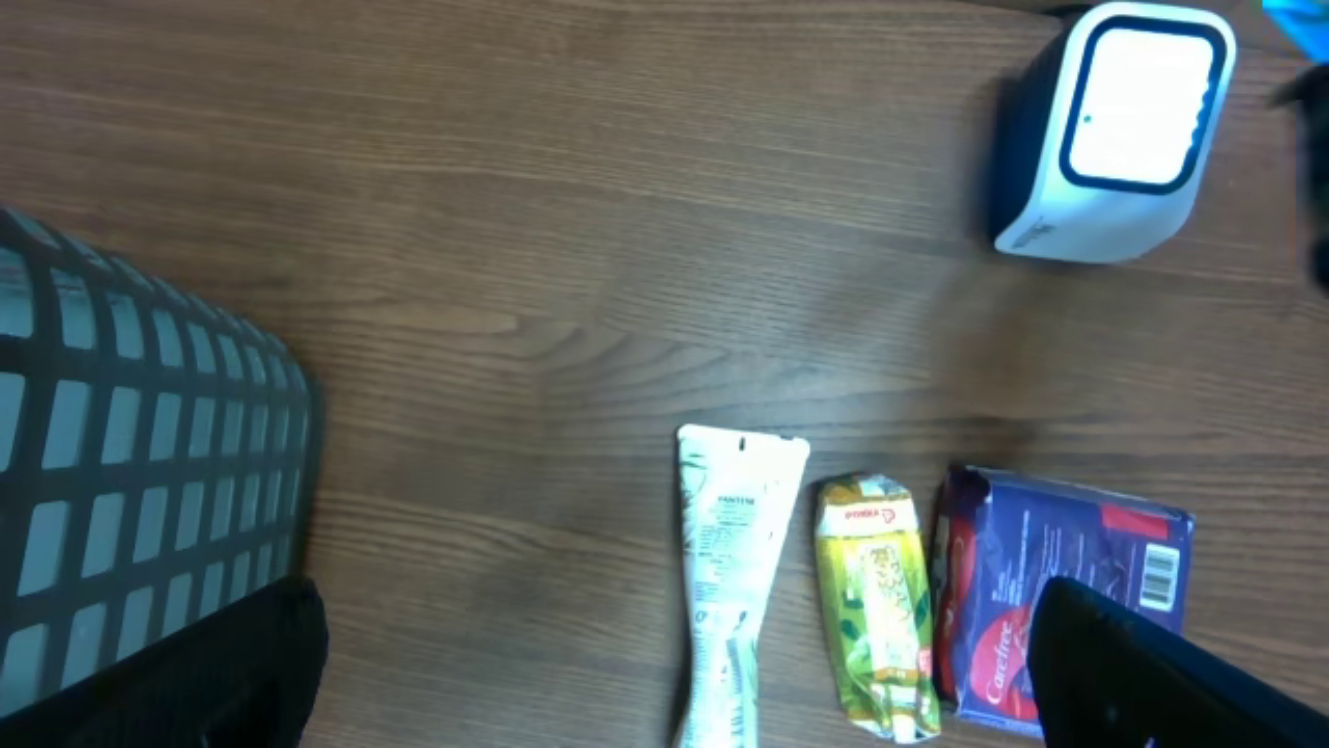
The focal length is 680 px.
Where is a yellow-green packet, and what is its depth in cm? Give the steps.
Location: (869, 547)
Edge pixels: (823, 615), (928, 605)
Apparent size = sqrt((928 - 823)**2 + (615 - 605)**2) = 105 px
True size ~ 5.7 cm
Distance from the camera = focal length * true size / apparent size = 680 * 5.7 / 105 = 36.9 cm
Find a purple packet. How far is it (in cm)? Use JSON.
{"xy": [1031, 530], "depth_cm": 35.1}
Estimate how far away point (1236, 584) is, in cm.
40.6
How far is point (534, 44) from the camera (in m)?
0.437
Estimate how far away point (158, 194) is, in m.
0.427
